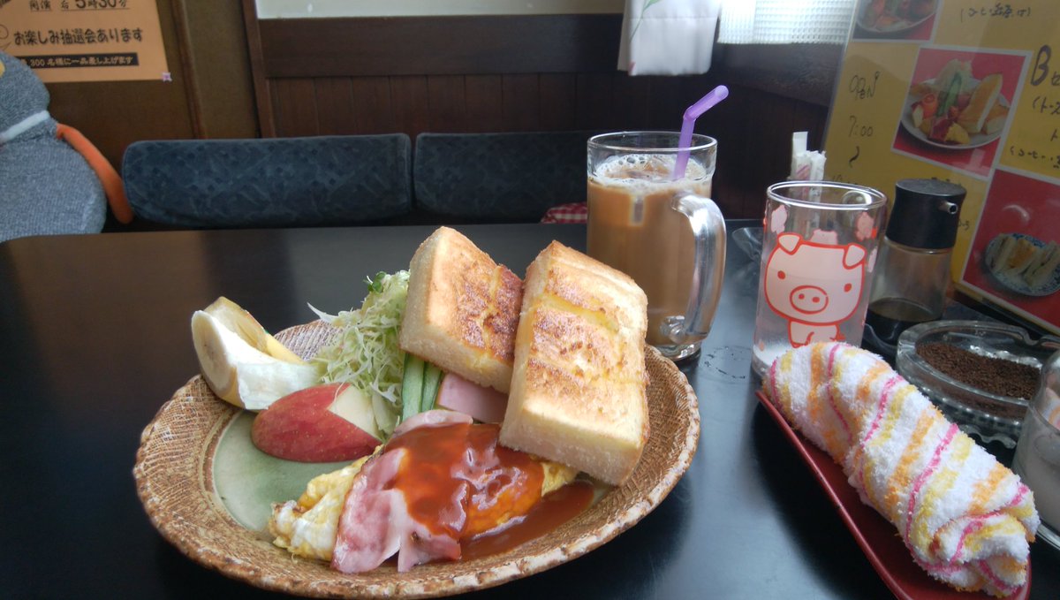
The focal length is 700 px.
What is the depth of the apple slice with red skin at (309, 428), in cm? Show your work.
Opposite edges: (251, 438), (375, 425)
Physical size: about 7.2 cm
Size in pixels = sqrt((375 - 251)^2 + (438 - 425)^2) = 125 px
Depth = focal length * physical size / size in pixels = 700 * 7.2 / 125 = 40.3 cm
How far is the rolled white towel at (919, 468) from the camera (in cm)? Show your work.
Opposite edges: (776, 357), (1028, 576)
Physical size: about 14.7 cm
Size in pixels = sqrt((1028 - 776)^2 + (576 - 357)^2) = 334 px
Depth = focal length * physical size / size in pixels = 700 * 14.7 / 334 = 30.8 cm
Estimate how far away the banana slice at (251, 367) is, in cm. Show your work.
Opposite edges: (191, 320), (315, 383)
Physical size: about 8.7 cm
Size in pixels = sqrt((315 - 191)^2 + (383 - 320)^2) = 139 px
Depth = focal length * physical size / size in pixels = 700 * 8.7 / 139 = 43.8 cm
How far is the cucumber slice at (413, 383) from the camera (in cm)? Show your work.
Opposite edges: (410, 354), (404, 421)
Physical size: about 4.2 cm
Size in pixels = sqrt((410 - 404)^2 + (421 - 354)^2) = 67 px
Depth = focal length * physical size / size in pixels = 700 * 4.2 / 67 = 43.9 cm
